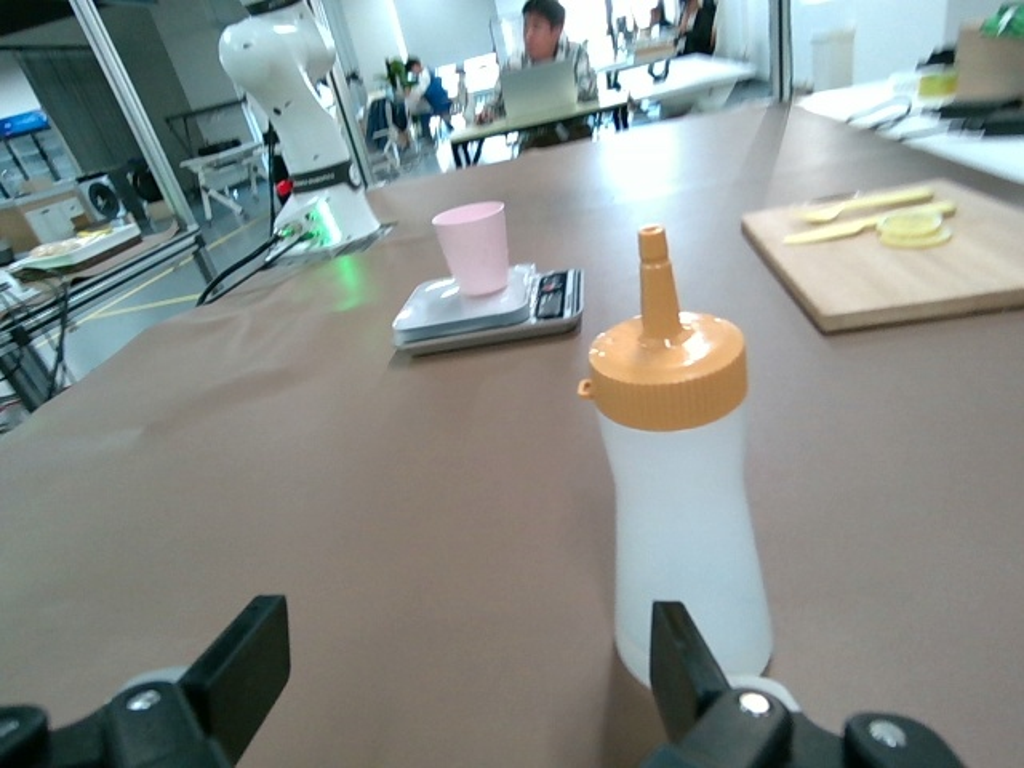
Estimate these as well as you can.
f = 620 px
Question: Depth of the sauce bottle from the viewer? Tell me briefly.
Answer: Roughly 212 millimeters.

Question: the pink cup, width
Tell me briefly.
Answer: Roughly 65 millimeters.

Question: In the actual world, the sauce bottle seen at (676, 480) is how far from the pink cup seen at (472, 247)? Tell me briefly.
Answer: Just about 462 millimeters.

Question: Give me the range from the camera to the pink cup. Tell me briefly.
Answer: Looks like 628 millimeters.

